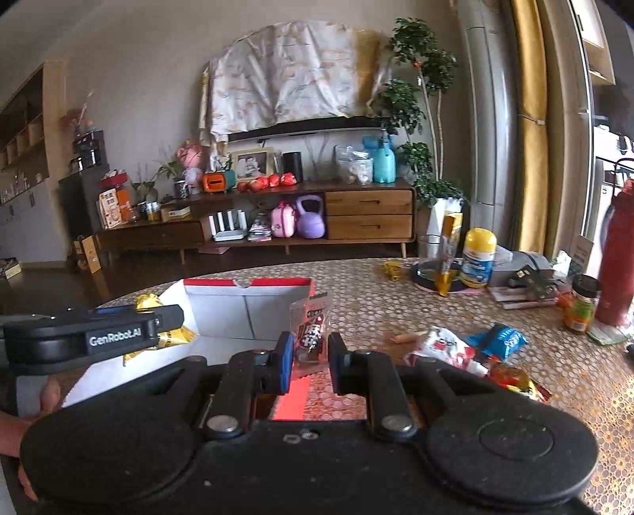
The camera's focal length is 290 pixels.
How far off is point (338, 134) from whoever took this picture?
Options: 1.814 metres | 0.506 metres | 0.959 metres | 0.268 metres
1.814 metres
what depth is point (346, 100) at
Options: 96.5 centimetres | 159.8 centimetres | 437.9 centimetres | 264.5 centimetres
159.8 centimetres
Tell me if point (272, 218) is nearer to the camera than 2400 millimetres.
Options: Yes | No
Yes
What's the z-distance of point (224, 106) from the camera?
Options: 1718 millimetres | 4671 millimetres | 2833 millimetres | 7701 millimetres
1718 millimetres
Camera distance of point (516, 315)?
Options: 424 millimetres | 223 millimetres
424 millimetres
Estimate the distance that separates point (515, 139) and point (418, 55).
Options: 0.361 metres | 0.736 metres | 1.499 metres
0.736 metres
